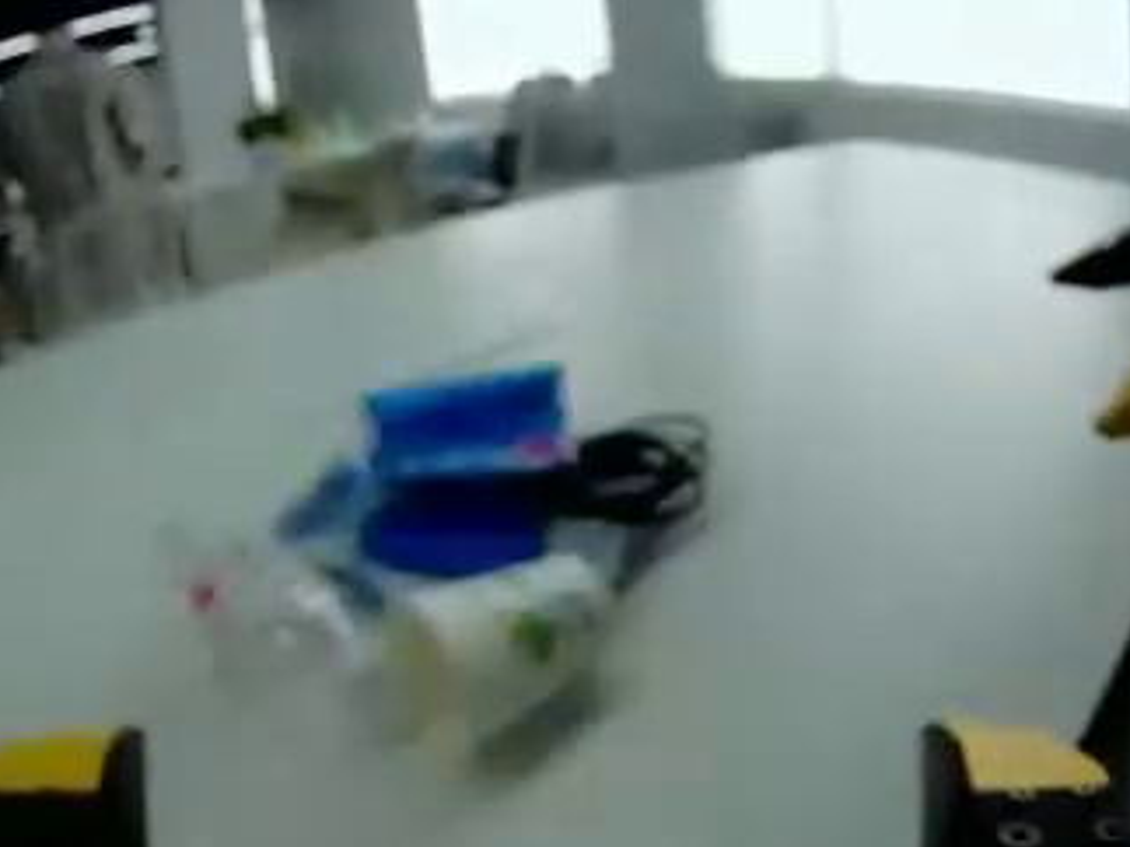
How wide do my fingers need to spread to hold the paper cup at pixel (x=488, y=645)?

0.057 m

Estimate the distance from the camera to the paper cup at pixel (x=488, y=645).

0.269 m

